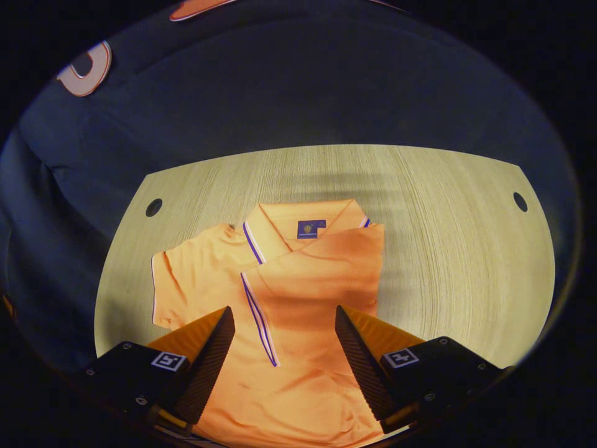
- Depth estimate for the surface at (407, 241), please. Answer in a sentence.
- The surface at (407, 241) has a depth from the camera of 0.247 m.
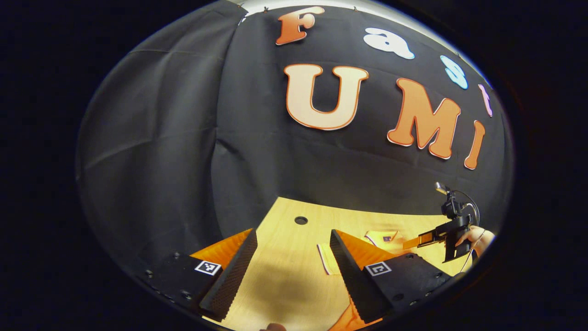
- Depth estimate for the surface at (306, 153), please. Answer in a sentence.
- The surface at (306, 153) has a depth from the camera of 0.637 m.
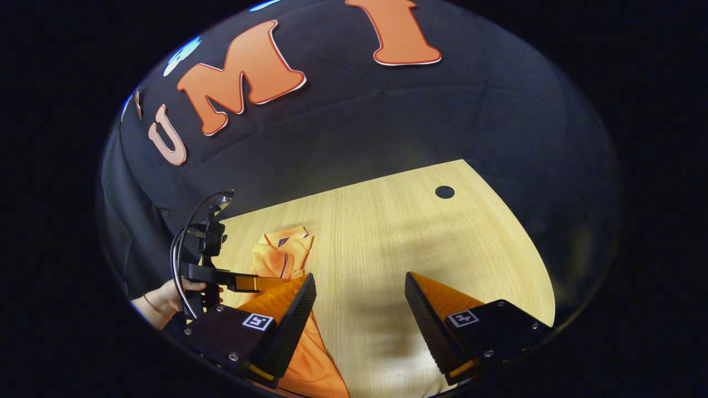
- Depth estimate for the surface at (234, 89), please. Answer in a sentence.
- The surface at (234, 89) has a depth from the camera of 0.264 m.
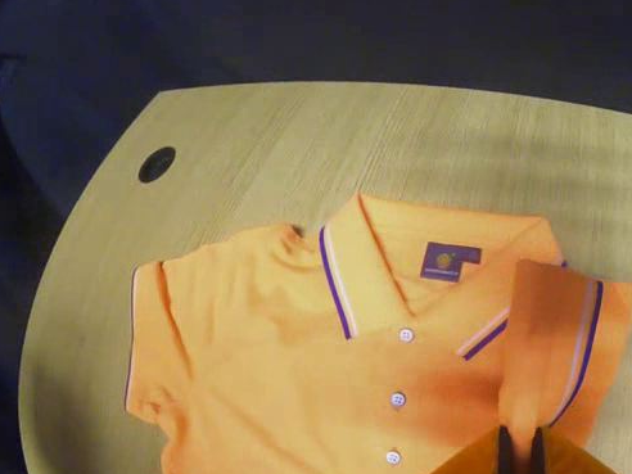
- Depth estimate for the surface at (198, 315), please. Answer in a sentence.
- The surface at (198, 315) has a depth from the camera of 0.322 m.
